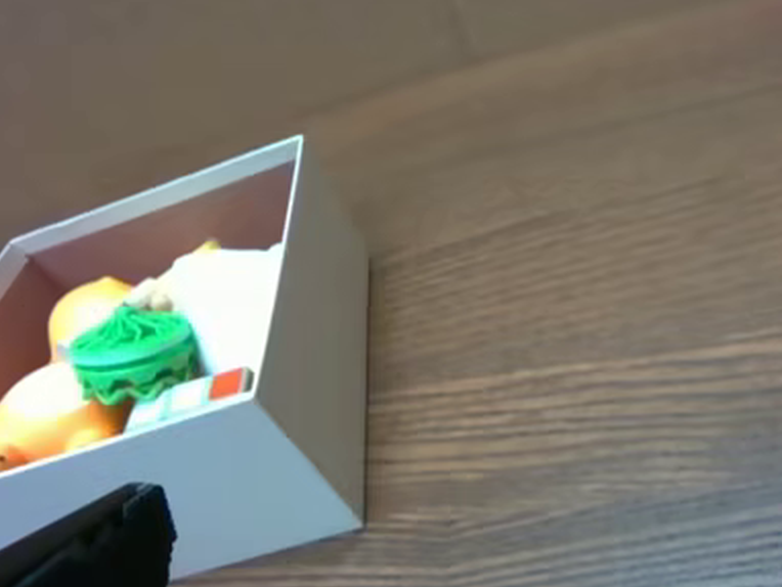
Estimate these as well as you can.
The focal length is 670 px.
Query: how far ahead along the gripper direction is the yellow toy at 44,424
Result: 6.6 in
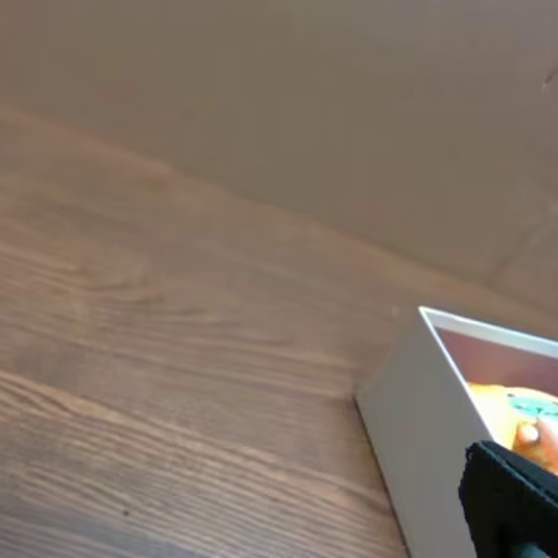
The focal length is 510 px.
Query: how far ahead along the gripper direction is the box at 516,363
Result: 9.4 in
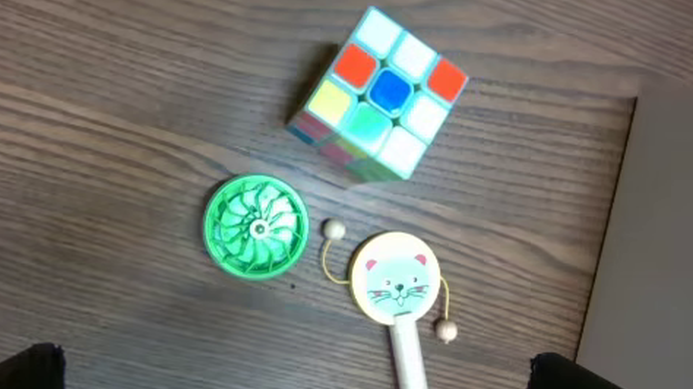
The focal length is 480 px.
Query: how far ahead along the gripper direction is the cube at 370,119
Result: 5.1 in
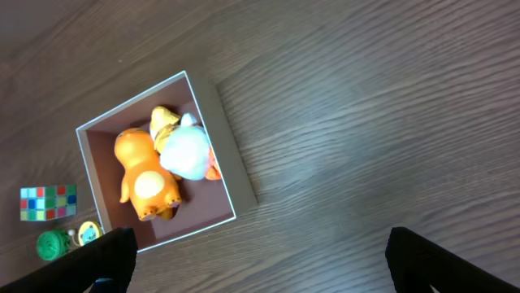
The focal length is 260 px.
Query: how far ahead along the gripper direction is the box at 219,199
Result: 10.3 in
